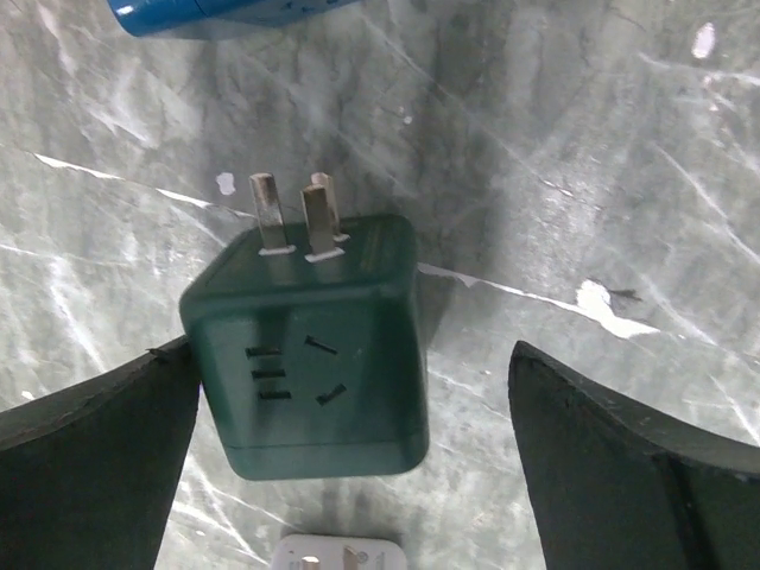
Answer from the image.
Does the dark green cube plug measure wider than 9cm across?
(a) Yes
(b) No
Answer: b
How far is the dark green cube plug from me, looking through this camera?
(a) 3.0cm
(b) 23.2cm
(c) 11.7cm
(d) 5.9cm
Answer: c
